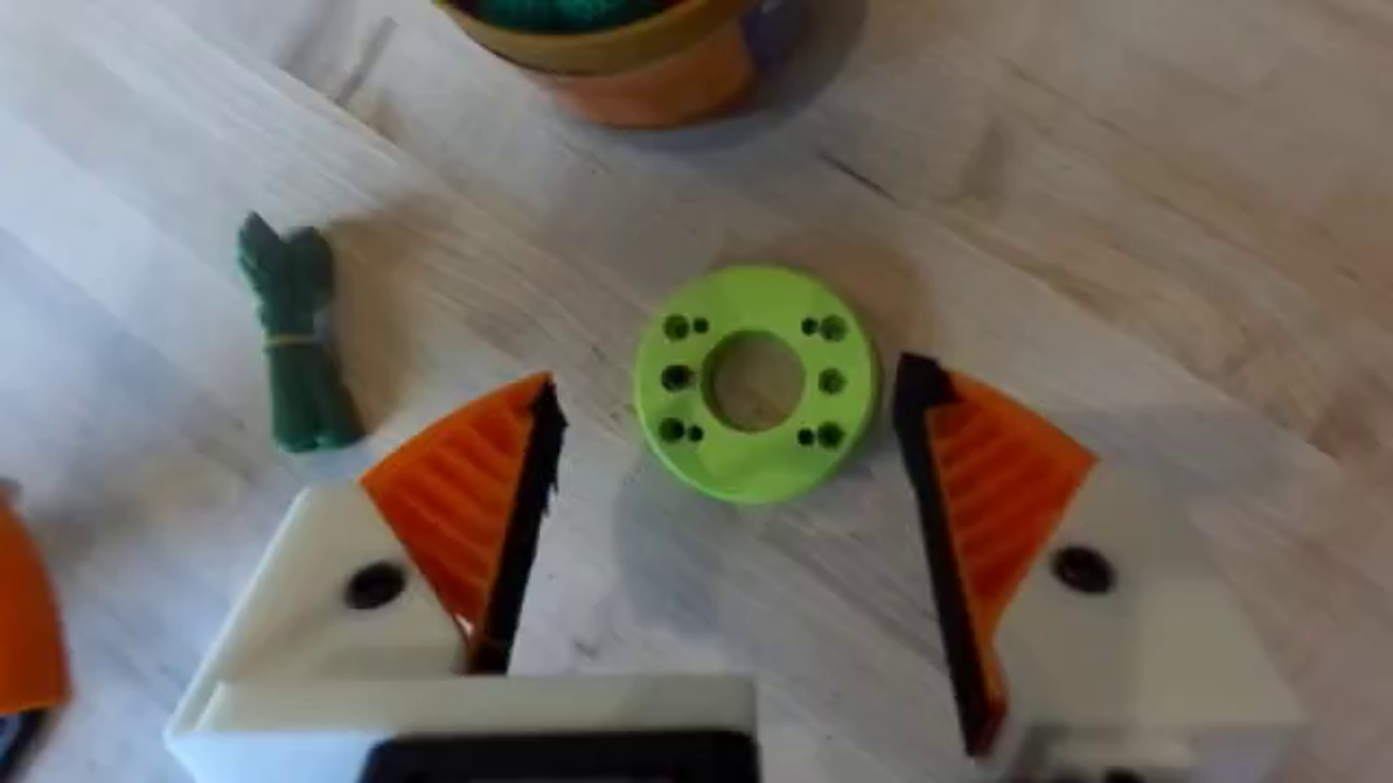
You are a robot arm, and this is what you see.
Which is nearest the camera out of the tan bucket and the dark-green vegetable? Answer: the tan bucket
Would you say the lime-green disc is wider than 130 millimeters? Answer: nope
